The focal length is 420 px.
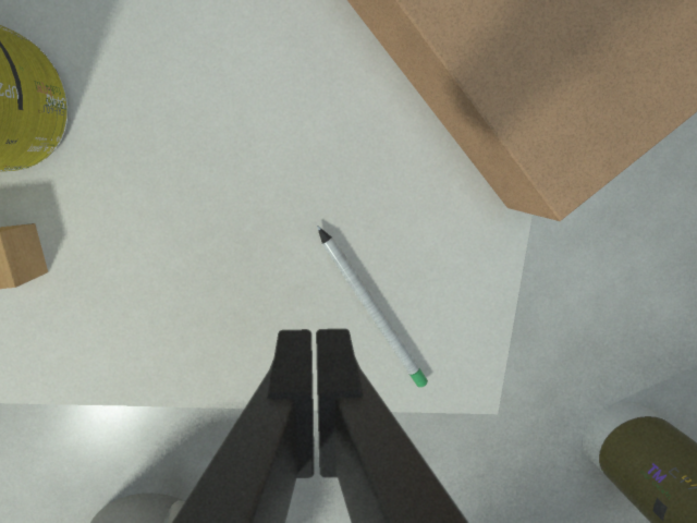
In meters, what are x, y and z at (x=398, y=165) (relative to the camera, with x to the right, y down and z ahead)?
(0.025, -0.050, 0.219)

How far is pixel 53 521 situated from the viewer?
0.250 metres

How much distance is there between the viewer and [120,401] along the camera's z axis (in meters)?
0.234

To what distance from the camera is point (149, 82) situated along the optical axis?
195mm

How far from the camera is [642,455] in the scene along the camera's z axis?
0.776ft

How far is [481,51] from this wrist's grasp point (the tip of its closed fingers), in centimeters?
13.4

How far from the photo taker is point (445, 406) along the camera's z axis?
0.258 m

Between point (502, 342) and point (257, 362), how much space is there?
0.143m

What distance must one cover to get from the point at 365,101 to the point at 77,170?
0.493ft

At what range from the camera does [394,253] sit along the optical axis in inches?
9.08

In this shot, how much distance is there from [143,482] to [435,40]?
288 mm

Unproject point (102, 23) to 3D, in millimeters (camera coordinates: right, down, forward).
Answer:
(-116, -112, 186)

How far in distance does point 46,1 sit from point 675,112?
0.910 ft

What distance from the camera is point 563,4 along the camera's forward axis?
16.4cm

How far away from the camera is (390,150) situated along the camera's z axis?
8.53 inches

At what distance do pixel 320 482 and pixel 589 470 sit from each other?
173 millimetres

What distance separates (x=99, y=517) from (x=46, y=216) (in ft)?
0.608

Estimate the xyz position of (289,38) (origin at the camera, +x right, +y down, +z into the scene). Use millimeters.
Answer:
(-29, -107, 198)

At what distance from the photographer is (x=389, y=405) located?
254 mm
